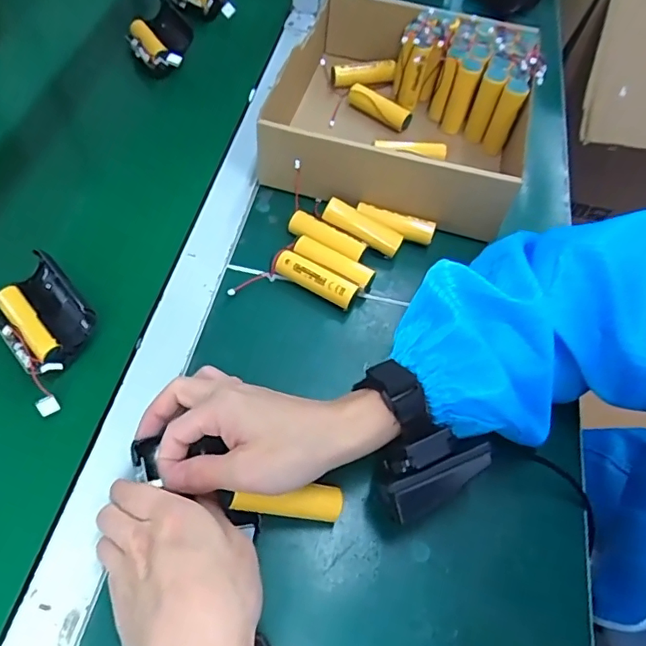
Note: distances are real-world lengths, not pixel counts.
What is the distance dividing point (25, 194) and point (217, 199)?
56.8cm

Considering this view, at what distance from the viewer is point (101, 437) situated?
359mm

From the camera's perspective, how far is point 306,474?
0.967 feet

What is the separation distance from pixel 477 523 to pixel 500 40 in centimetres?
45.1

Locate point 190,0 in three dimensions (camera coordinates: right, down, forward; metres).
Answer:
(-0.168, -0.408, 0.643)

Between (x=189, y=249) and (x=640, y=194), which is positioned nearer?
(x=189, y=249)

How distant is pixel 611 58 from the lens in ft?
1.878

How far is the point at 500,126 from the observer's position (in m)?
0.523

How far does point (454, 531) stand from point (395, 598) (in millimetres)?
58

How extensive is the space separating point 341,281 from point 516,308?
5.58 inches

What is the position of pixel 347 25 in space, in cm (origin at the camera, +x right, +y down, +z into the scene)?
(2.6, -33.3, 57.9)

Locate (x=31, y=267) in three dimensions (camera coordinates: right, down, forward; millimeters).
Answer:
(-526, -100, 904)

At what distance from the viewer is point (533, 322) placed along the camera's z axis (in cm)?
33.0

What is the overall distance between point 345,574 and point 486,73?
17.83 inches

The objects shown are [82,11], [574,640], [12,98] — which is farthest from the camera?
[82,11]

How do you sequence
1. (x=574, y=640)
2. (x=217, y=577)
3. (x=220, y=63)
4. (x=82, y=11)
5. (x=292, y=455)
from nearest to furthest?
(x=217, y=577), (x=292, y=455), (x=574, y=640), (x=220, y=63), (x=82, y=11)

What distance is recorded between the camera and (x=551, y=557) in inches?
13.90

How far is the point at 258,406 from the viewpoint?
0.302 m

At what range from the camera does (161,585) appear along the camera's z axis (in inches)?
9.74

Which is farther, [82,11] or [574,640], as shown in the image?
[82,11]

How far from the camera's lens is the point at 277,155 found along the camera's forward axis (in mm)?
460

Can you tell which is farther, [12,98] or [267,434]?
[12,98]

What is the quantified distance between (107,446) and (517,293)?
11.69 inches
